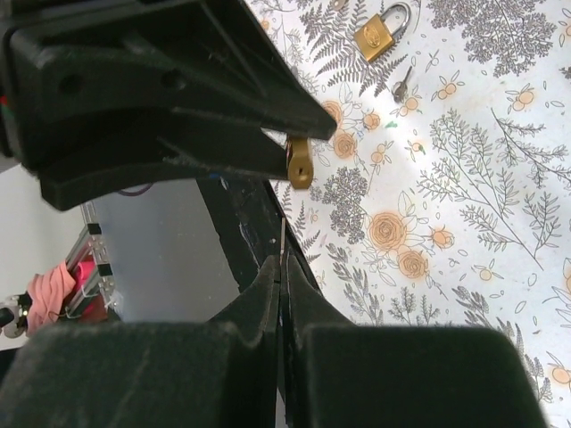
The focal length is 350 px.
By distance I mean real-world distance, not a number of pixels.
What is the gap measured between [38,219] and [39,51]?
2432 millimetres

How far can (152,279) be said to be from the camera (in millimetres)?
678

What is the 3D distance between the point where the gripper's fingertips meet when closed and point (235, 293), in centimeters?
38.5

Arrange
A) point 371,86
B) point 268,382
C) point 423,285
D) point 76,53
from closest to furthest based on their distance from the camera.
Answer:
point 268,382, point 76,53, point 423,285, point 371,86

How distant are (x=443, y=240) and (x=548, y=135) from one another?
11.6 centimetres

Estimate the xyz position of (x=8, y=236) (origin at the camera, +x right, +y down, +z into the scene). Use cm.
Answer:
(-158.8, 10.8, 198.4)

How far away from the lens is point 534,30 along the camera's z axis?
0.903 feet

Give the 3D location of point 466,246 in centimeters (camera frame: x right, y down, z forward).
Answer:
(16.1, 2.6, 31.1)

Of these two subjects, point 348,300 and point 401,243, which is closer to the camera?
point 401,243

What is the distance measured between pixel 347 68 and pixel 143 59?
31.7 centimetres

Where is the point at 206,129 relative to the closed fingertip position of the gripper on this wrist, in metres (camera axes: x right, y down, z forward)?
(-0.037, -0.062, 0.019)

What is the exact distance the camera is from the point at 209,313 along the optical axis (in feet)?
1.833

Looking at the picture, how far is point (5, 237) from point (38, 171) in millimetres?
2386

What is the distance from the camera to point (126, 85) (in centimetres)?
11.5

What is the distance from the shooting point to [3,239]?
6.469 feet

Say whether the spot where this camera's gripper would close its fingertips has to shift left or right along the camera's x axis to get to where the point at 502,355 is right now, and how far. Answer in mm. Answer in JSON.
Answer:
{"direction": "right", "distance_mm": 22}

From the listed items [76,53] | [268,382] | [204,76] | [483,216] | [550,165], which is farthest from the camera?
[483,216]

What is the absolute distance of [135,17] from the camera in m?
0.118

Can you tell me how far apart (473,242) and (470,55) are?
165 mm

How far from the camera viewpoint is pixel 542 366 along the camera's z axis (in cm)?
27.5

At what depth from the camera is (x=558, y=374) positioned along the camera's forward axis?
0.884ft

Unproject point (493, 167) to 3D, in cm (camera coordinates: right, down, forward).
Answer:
(17.7, -4.3, 29.5)

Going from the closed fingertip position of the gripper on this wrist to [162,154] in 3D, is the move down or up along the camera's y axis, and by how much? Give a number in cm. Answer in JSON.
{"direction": "up", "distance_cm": 4.8}

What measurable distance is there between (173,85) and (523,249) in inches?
11.47

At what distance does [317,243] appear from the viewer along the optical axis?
416 mm

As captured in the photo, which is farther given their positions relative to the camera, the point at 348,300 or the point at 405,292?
the point at 348,300

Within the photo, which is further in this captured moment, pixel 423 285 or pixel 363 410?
pixel 423 285
